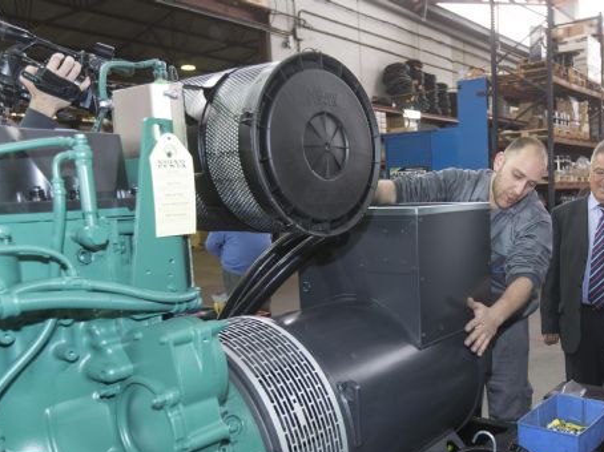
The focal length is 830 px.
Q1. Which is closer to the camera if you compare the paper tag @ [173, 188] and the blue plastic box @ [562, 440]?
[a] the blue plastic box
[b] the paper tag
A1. [b] the paper tag

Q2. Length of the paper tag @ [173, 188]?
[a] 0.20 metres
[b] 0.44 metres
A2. [a] 0.20 metres

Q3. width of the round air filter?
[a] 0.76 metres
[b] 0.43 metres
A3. [b] 0.43 metres

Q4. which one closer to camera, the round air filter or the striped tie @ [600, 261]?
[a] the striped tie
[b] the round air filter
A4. [b] the round air filter

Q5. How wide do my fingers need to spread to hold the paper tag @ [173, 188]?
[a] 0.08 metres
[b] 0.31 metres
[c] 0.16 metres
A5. [a] 0.08 metres

